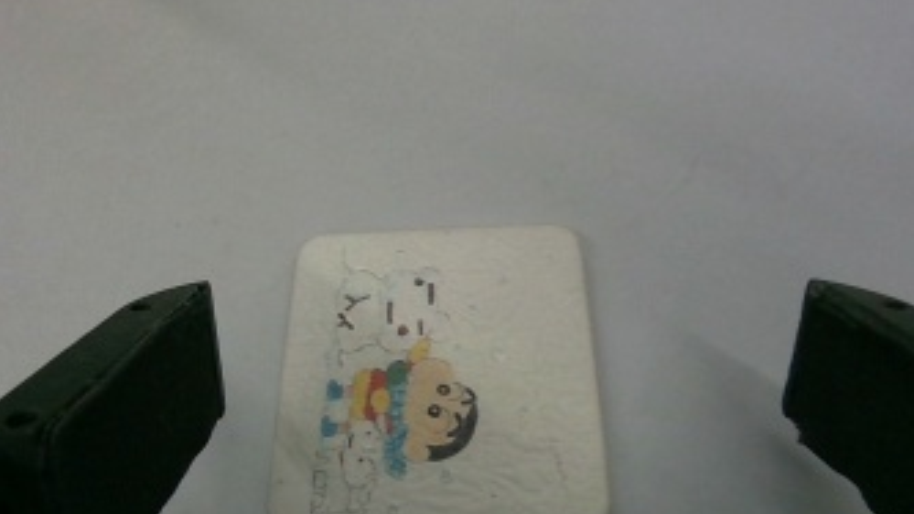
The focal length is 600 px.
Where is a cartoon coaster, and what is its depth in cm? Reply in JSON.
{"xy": [440, 443], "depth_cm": 10.6}
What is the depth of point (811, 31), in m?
0.15
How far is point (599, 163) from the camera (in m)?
0.13
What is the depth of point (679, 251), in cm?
12.3
